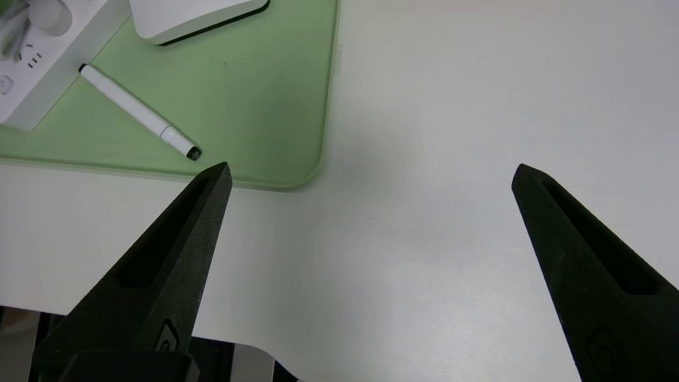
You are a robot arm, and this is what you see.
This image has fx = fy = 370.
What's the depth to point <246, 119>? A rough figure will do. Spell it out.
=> Thirty-five centimetres.
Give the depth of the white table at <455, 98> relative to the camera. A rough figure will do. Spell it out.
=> Thirty-three centimetres.
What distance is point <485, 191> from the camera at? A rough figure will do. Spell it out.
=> Thirty-two centimetres.
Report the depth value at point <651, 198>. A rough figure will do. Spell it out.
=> Thirty centimetres.
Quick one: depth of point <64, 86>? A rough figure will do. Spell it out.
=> Thirty-seven centimetres.
